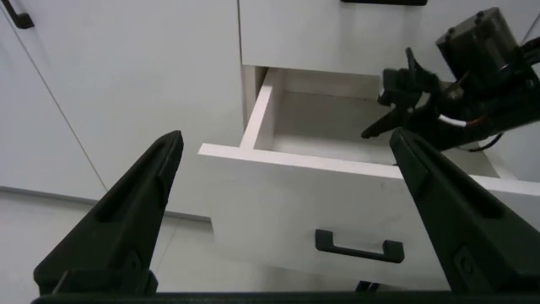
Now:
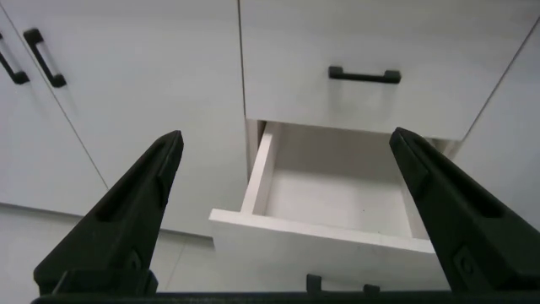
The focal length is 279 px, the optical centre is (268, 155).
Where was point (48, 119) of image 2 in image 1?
[17, 74]
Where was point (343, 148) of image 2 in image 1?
[352, 112]
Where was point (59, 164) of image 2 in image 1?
[35, 131]
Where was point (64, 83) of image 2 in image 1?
[31, 24]
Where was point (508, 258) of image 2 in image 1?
on the gripper
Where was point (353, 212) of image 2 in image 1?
hidden
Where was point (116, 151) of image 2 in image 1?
[97, 112]
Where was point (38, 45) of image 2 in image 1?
out of view
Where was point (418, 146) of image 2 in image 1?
on the gripper
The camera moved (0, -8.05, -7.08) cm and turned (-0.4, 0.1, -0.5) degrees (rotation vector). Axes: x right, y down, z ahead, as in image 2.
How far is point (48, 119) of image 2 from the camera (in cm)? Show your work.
Same point in image 1: (17, 74)
Lens distortion: small
Without the rotation = (17, 74) rotated by (0.4, -0.1, 0.5) degrees = (16, 70)
Disparity in y = 70 - 119 = -49 px
Pixels from centre = 70 - 155 = -85 px
Depth = (focal length * move down - pixels from centre * move ahead) / disparity = (279 * (-8.05) - (-85) * (-7.08)) / (-49) = (-2245.95 - 601.8) / (-49) = -2847.75 / (-49) = 58.1 cm
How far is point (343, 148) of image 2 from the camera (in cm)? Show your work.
Same point in image 1: (352, 112)
Lens distortion: small
Without the rotation = (352, 112) rotated by (0.4, -0.1, 0.5) degrees = (352, 111)
Disparity in y = 111 - 148 = -37 px
Pixels from centre = 111 - 155 = -44 px
Depth = (focal length * move down - pixels from centre * move ahead) / disparity = (279 * (-8.05) - (-44) * (-7.08)) / (-37) = (-2245.95 - 311.52) / (-37) = -2557.47 / (-37) = 69.1 cm
